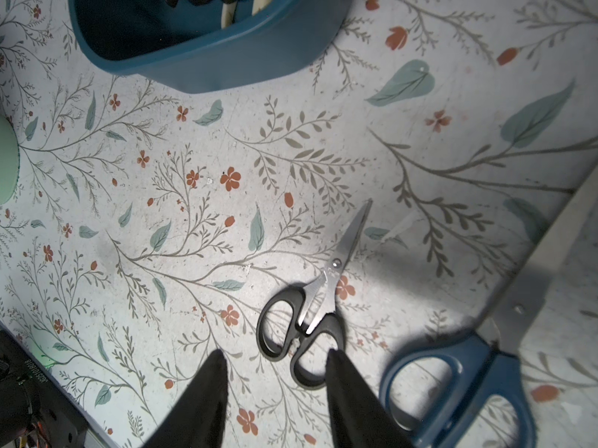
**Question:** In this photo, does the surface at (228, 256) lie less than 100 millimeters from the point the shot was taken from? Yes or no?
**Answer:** no

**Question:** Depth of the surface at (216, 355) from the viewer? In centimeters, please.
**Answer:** 8.9 centimeters

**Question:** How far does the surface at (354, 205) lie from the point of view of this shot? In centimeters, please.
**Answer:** 15.4 centimeters

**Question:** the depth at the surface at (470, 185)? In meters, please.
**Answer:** 0.136 meters

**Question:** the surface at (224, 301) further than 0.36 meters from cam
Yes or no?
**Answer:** no

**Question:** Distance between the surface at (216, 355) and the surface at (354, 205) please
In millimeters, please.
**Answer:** 106 millimeters

